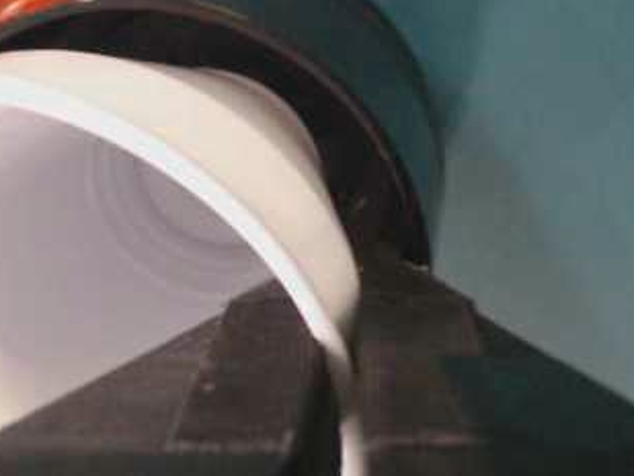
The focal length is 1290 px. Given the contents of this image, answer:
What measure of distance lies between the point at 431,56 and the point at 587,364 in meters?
0.062

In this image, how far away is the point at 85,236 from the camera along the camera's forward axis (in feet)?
0.581

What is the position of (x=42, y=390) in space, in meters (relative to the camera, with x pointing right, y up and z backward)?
(-0.034, -0.019, -0.163)

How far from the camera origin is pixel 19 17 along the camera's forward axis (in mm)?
150

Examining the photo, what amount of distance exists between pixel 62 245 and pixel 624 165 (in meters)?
0.095

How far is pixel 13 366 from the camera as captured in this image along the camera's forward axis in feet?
0.532

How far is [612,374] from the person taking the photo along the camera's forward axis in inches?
8.94

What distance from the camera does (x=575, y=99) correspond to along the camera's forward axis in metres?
0.211

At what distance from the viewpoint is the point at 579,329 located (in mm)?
225

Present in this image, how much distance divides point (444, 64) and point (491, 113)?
1.1 cm

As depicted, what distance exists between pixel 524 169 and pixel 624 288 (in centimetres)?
2.8

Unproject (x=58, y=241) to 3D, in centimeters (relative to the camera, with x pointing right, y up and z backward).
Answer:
(-3.4, 0.0, -17.3)

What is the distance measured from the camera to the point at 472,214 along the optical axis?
22.0cm

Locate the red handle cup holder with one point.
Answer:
[337, 64]

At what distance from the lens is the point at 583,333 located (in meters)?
0.225
